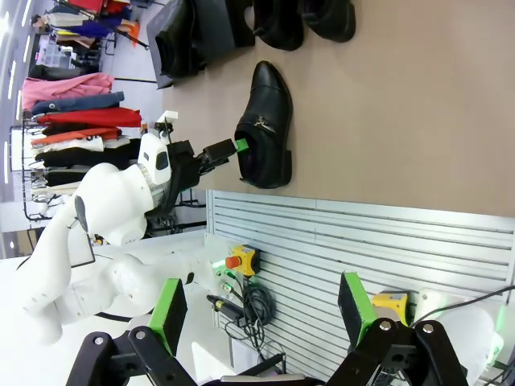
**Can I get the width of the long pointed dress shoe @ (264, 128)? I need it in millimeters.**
103

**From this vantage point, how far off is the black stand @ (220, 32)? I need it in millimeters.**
613

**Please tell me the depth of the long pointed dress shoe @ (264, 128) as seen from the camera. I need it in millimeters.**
539

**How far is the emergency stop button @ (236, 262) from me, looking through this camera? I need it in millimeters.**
878

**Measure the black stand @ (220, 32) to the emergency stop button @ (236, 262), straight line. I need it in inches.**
25.4

